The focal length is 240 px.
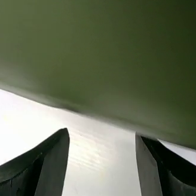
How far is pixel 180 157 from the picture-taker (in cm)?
9.1

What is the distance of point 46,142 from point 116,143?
0.453 feet

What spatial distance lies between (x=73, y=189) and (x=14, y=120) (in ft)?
0.35

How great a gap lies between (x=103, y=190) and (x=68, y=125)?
0.08m

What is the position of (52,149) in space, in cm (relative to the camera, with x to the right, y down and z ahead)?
(-2.1, 2.4, 10.7)

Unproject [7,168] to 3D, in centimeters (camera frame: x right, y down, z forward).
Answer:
(-3.2, 2.5, 8.3)

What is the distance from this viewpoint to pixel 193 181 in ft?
0.21

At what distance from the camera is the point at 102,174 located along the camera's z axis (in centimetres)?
24.5

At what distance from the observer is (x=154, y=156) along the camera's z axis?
0.09 metres

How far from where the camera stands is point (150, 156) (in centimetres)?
9.4

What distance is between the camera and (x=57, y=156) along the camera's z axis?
11.5cm

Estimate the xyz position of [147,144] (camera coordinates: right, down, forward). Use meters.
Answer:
(0.023, 0.022, 0.108)

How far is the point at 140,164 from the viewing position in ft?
0.40

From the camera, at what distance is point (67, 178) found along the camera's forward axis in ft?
0.84

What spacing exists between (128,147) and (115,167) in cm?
2.5

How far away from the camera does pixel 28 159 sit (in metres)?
0.09

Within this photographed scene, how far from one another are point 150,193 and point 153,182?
11mm
